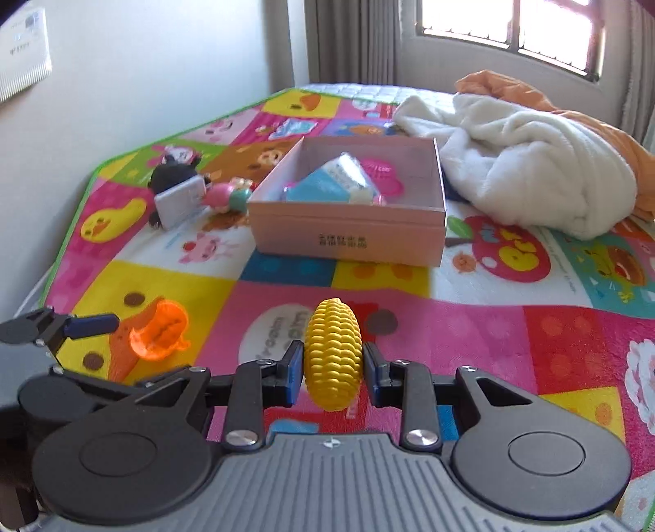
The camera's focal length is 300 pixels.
dist the point at (284, 71) to the box at (348, 237) (m): 1.253
more distant: the point at (373, 336) or the box at (348, 237): box at (348, 237)
the point at (330, 187) depth estimate (m): 0.324
depth of the point at (284, 71) (m): 1.145
camera-nearest of the point at (118, 181) and the point at (258, 326): point at (258, 326)
camera range to the point at (133, 104) (m): 0.523
